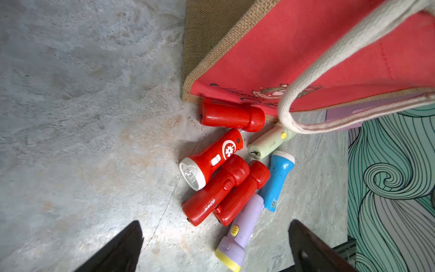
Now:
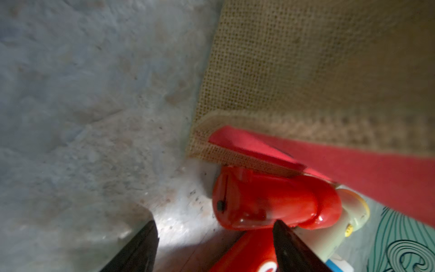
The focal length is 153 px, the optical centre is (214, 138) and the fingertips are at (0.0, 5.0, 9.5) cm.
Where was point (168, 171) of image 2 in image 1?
[177, 107]
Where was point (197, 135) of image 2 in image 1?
[185, 90]
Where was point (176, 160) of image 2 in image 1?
[179, 103]
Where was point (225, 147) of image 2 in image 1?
[199, 96]
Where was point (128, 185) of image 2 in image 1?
[163, 112]
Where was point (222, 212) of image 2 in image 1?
[201, 118]
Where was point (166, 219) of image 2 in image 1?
[180, 128]
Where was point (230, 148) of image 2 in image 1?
[202, 96]
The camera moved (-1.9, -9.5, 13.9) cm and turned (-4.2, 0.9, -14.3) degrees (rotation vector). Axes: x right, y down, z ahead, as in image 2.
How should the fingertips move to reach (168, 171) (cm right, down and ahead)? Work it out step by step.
In image 1: (177, 107)
Lens distortion: small, but non-square pixels can throw off triangulation
Estimated depth ≈ 9.4 cm
Right of the camera = (x − centre x) × depth / focal length = (168 − 214) × 9.4 / 153 = -2.8 cm
Down from the camera = (y − centre y) × depth / focal length = (171 − 138) × 9.4 / 153 = 2.0 cm
From the fingertips = (right, down, depth) − fingertips = (-2.8, 2.0, 9.4) − (0.0, 5.0, 9.5) = (-2.8, -3.0, -0.1) cm
Between the fingers? no
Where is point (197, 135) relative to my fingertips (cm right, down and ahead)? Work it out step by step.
In image 1: (185, 90)
Lens distortion: small, but non-square pixels can throw off triangulation
Estimated depth ≈ 9.1 cm
Right of the camera = (x − centre x) × depth / focal length = (197 − 214) × 9.1 / 153 = -1.0 cm
Down from the camera = (y − centre y) × depth / focal length = (135 − 138) × 9.1 / 153 = -0.2 cm
From the fingertips = (right, down, depth) − fingertips = (-1.0, -0.2, 9.1) − (0.0, 5.0, 9.5) = (-1.0, -5.2, -0.4) cm
Between the fingers? no
